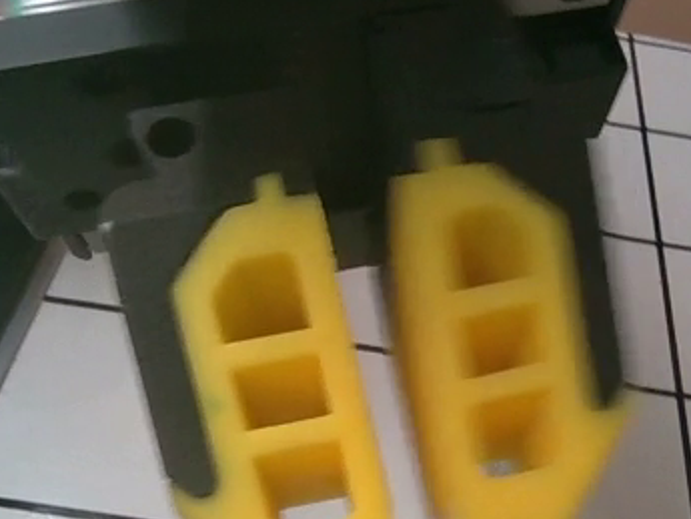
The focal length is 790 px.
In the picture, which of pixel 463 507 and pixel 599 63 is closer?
pixel 463 507

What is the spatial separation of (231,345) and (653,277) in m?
0.358

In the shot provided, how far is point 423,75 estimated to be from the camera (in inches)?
4.01

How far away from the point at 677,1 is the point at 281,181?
1.901 feet

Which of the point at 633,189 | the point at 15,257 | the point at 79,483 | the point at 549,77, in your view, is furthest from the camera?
the point at 633,189

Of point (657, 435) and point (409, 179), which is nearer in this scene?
point (409, 179)

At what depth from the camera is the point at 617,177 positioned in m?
0.459

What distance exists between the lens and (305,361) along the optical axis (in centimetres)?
9.6

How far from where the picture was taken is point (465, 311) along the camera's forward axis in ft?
0.317

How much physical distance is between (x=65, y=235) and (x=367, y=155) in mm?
57

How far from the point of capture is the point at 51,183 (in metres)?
0.117

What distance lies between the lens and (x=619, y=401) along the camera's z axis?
9.7 cm

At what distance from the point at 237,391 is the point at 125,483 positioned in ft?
0.780

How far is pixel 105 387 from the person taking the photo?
0.339 metres

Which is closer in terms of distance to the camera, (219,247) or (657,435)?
(219,247)

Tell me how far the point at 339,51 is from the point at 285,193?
20 mm

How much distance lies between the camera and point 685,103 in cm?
51.6

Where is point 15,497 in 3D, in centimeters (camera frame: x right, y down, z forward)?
(-12.7, 9.2, 30.3)

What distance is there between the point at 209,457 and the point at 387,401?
259mm

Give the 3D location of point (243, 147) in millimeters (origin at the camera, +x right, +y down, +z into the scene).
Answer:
(-13, -14, 102)

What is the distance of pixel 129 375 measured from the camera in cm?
34.5

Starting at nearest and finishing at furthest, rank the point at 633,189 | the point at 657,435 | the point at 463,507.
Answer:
the point at 463,507
the point at 657,435
the point at 633,189

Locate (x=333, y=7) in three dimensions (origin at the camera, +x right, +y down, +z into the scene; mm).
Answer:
(-1, -32, 105)
